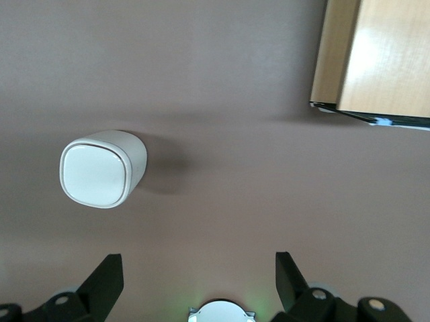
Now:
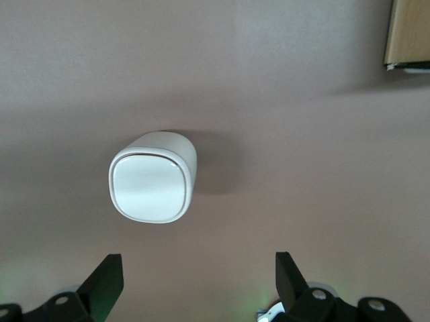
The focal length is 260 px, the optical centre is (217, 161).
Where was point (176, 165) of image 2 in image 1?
[119, 158]
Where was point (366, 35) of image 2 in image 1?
[296, 76]
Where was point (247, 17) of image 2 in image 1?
[202, 47]
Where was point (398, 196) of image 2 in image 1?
[319, 215]
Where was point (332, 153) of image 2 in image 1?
[264, 170]
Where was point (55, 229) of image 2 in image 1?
[8, 207]
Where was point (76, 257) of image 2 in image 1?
[25, 238]
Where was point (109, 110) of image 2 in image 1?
[75, 105]
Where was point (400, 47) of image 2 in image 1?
[319, 89]
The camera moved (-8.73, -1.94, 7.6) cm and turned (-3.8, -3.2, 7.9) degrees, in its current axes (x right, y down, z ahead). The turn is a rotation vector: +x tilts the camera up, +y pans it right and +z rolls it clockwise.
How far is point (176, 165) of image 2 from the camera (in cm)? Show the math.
Match in image 1: (119, 158)
Lens distortion: small
Without the rotation = (119, 158) rotated by (3.8, 3.2, -7.9) degrees = (134, 153)
Disparity in x = 134 - 176 = -42 px
Pixels from centre = 134 - 217 = -83 px
Depth = (focal length * move right - pixels from centre * move ahead) / disparity = (260 * (-8.73) - (-83) * 7.6) / (-42) = (-2269.8 - (-630.8)) / (-42) = -1639 / (-42) = 39.0 cm
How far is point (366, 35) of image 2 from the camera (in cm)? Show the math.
Match in image 1: (296, 76)
Lens distortion: small
Without the rotation = (296, 76) rotated by (3.8, 3.2, -7.9) degrees = (300, 43)
Disparity in x = 300 - 366 = -66 px
Pixels from centre = 300 - 217 = 83 px
Depth = (focal length * move right - pixels from centre * move ahead) / disparity = (260 * (-8.73) - 83 * 7.6) / (-66) = (-2269.8 - 630.8) / (-66) = -2900.6 / (-66) = 43.9 cm
